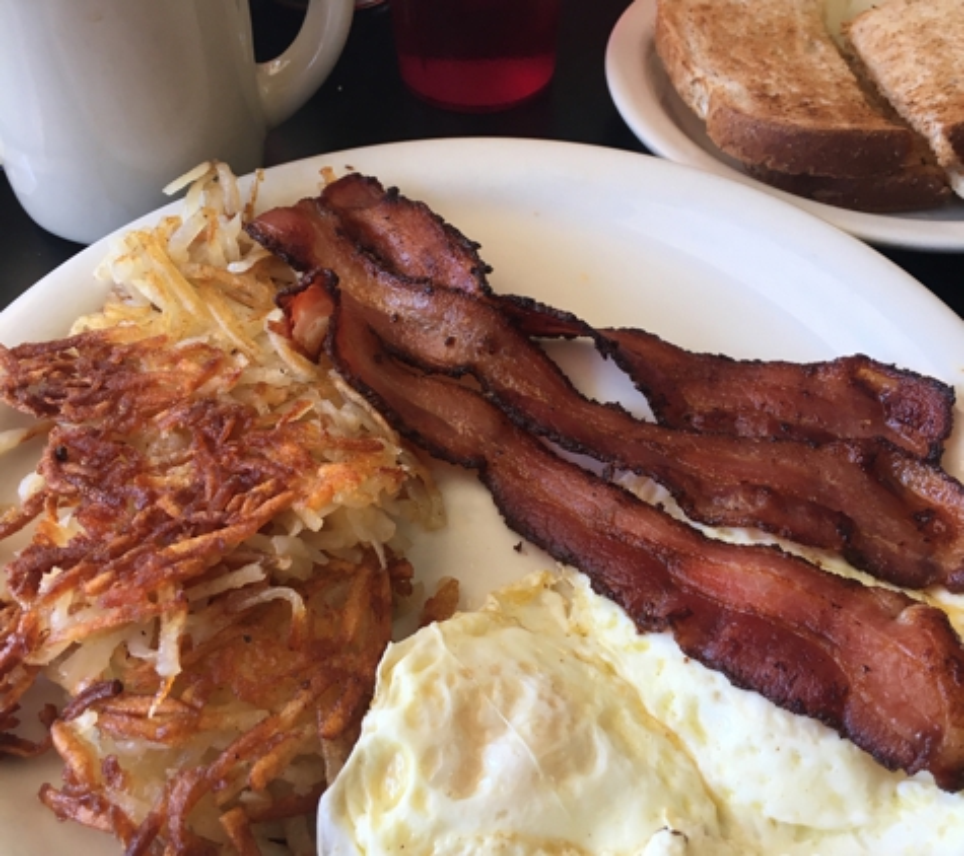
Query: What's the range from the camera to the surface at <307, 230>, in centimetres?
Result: 37.5 cm
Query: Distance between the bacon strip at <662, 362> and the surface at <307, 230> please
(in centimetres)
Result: 10.5 cm
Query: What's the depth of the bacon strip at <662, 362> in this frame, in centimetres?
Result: 35.6 cm
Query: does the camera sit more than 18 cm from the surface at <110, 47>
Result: Yes
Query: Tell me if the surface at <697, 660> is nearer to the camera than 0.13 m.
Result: No
